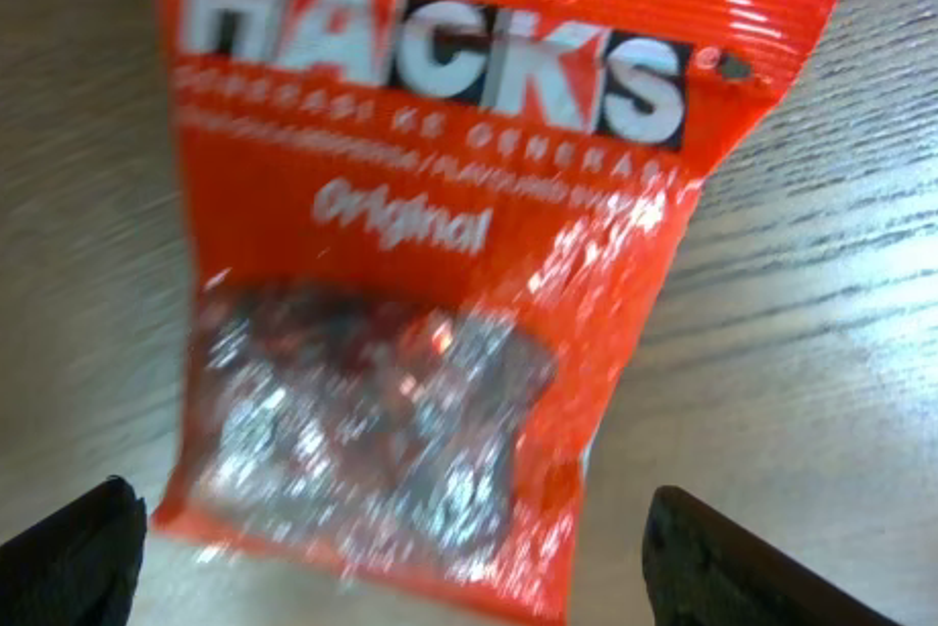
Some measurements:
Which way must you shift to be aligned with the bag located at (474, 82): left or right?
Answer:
right
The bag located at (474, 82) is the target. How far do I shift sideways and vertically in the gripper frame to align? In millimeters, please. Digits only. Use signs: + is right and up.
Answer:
[13, 55]
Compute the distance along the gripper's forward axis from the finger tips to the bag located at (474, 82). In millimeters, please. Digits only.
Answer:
38
